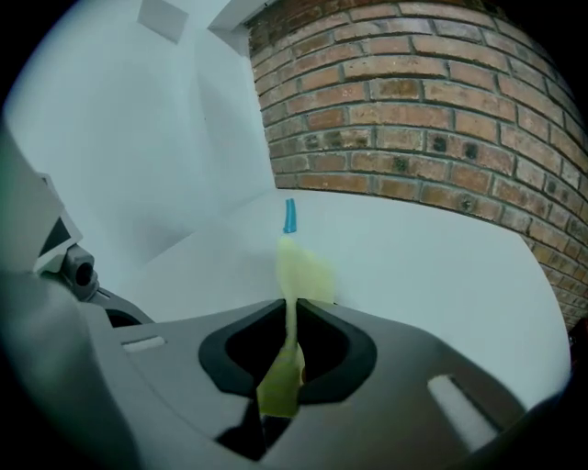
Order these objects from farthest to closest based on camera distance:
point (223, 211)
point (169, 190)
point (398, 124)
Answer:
point (223, 211) > point (169, 190) > point (398, 124)

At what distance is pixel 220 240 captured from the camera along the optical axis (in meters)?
0.268

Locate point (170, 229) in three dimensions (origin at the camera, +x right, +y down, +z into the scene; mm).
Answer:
(-336, -8, 305)

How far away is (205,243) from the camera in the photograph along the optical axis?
269 mm

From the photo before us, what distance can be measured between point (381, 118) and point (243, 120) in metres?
0.400

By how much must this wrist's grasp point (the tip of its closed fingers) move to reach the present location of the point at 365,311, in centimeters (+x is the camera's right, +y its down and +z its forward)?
(7.7, 2.4, 0.6)

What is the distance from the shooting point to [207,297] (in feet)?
0.504

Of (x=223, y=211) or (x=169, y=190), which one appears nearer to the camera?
(x=169, y=190)

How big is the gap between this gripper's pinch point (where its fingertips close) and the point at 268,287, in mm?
57

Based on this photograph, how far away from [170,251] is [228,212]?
0.200 m

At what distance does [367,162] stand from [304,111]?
8.92 inches

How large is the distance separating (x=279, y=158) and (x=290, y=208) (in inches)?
9.57

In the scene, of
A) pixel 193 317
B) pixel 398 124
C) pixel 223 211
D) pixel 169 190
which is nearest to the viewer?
pixel 193 317

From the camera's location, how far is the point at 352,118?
26.2cm

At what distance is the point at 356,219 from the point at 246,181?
37.0 centimetres

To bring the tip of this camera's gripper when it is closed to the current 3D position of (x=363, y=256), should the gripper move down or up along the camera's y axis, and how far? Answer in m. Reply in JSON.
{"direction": "up", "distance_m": 0.020}

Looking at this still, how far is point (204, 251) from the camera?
0.243 metres

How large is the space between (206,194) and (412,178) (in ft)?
1.788

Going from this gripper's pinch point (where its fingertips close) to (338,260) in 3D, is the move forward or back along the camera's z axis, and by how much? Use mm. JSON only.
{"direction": "forward", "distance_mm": 69}

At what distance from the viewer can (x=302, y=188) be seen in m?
0.462

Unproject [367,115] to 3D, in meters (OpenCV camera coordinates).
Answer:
(0.172, -0.271, 0.238)

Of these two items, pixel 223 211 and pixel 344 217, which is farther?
pixel 223 211

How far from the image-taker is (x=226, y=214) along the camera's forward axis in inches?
15.56

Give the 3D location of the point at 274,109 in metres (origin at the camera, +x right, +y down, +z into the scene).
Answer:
(-0.060, -0.397, 0.357)

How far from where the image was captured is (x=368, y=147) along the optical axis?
27.7 centimetres

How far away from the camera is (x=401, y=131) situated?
0.215 m

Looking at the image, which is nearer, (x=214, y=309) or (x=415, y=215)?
(x=214, y=309)
